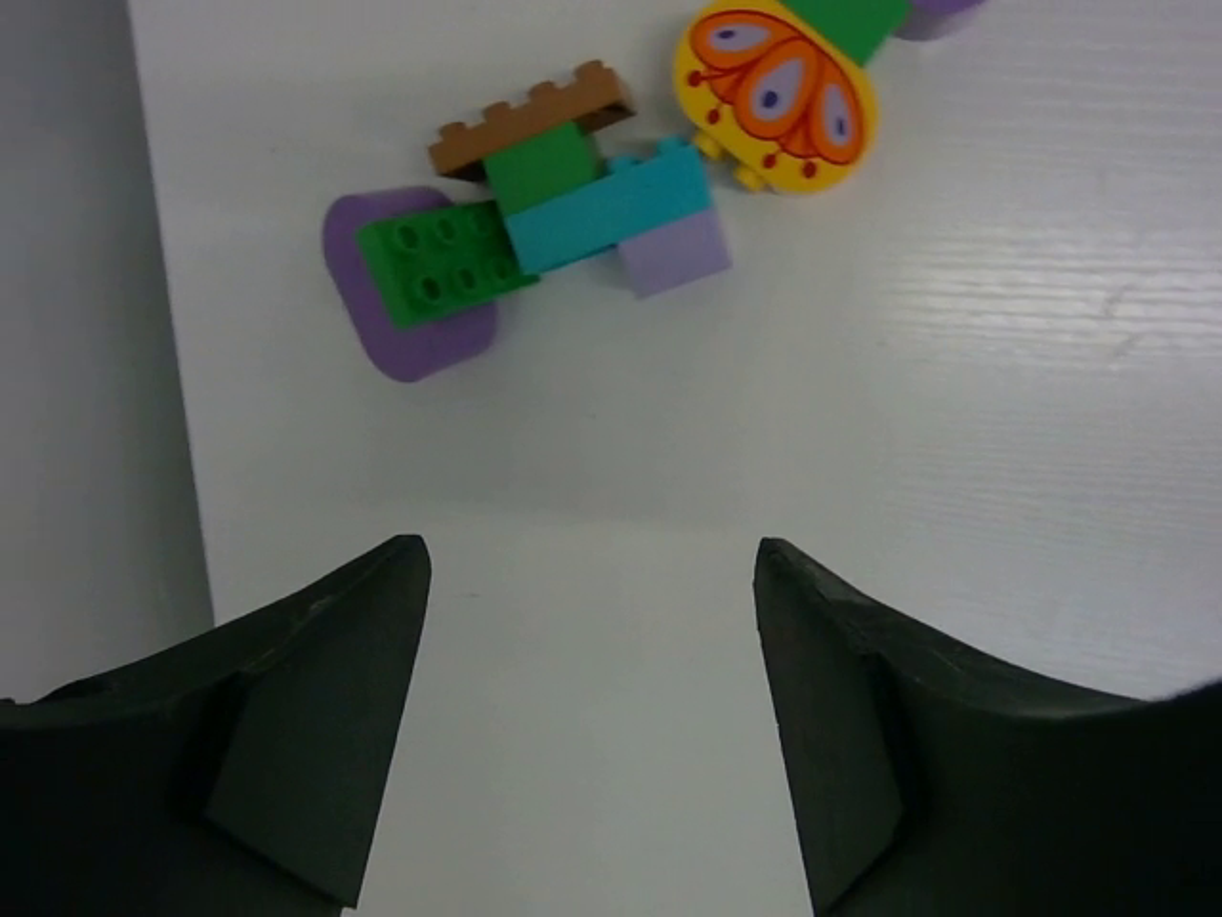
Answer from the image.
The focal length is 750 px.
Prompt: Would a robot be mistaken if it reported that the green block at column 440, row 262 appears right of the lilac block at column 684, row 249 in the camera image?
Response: yes

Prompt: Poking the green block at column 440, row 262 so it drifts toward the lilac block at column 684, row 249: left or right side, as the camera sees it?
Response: left

